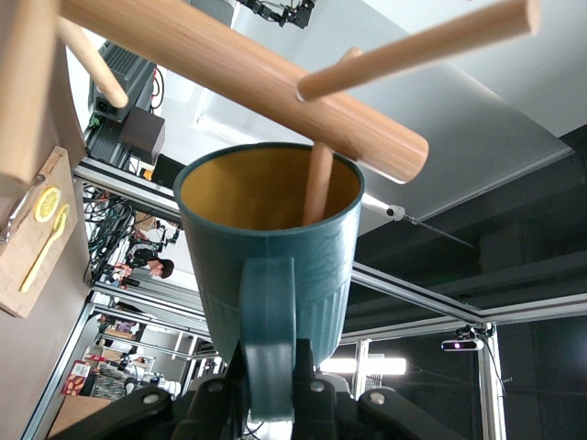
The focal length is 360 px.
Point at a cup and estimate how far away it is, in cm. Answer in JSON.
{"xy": [273, 274], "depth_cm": 12.1}
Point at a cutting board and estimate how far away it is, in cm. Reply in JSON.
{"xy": [29, 234], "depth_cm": 56.6}
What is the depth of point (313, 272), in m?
0.134
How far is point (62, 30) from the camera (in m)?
0.137
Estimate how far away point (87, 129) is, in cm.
71.1
